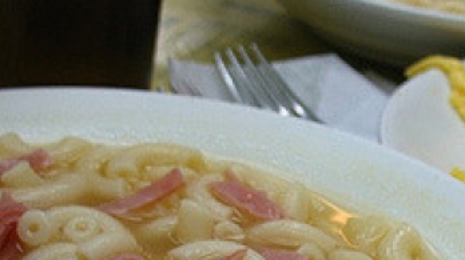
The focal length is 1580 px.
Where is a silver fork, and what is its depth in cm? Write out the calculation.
Location: (259, 83)
Opposite edges: (217, 52), (321, 122)
Span in the image = √((321 − 217)² + (122 − 52)²) = 125 px
True span ≈ 4.6 cm
Distance = focal length × true span / span in the image = 1580 × 4.6 / 125 = 58.1 cm
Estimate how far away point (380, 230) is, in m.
0.470
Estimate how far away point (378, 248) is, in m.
0.468
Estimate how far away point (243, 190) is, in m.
0.472
